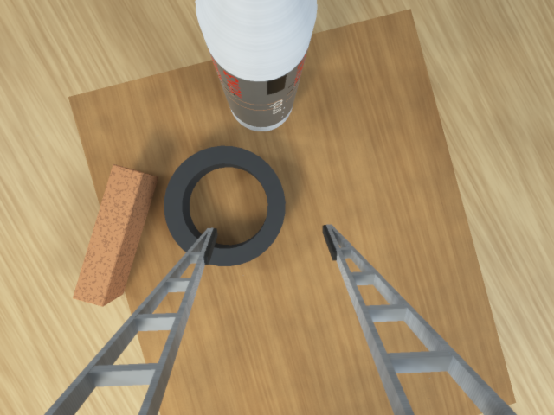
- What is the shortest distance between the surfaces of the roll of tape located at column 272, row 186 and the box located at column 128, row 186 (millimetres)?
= 19
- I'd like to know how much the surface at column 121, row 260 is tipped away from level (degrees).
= 90
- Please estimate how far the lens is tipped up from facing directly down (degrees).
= 2
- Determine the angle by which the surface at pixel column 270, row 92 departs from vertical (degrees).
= 0
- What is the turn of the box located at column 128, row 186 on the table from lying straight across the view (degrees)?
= 73
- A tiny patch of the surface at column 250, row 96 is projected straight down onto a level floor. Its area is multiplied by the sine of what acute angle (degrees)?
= 0
